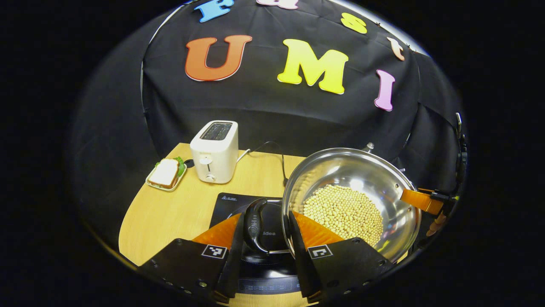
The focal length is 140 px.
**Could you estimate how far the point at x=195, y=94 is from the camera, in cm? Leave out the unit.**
50.2

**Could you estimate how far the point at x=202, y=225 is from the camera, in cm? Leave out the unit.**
28.0

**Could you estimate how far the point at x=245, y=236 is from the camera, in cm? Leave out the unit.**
10.5

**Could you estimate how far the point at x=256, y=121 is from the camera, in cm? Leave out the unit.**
63.0

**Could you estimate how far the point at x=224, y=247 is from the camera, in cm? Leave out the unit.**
6.5

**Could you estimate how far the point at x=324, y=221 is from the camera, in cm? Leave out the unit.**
17.6

